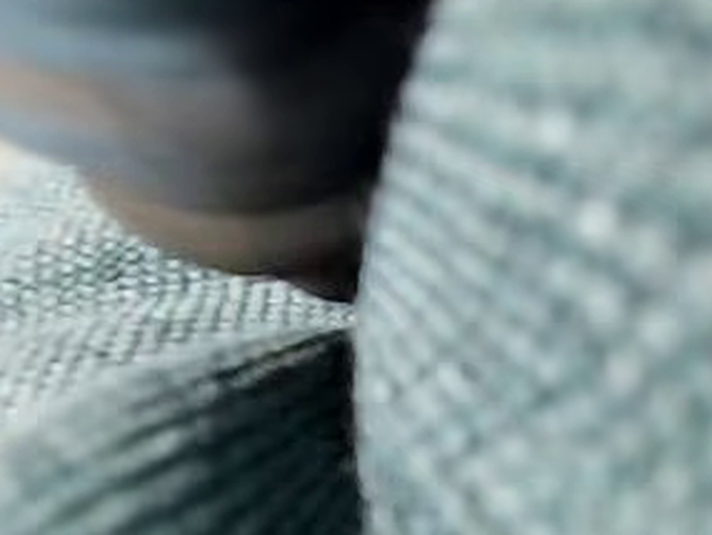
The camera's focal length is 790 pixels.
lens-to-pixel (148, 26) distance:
6 centimeters
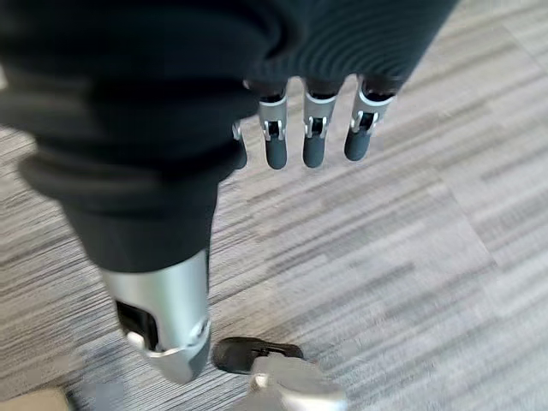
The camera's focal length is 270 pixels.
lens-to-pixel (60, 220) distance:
60 centimeters
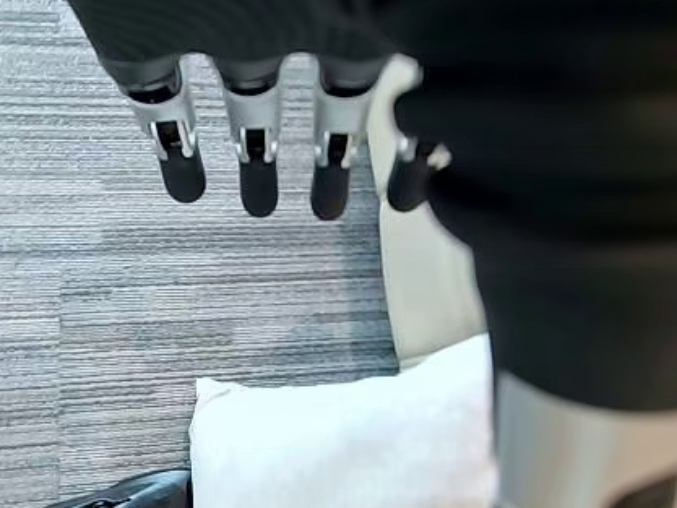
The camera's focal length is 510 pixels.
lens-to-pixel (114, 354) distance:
57 centimeters
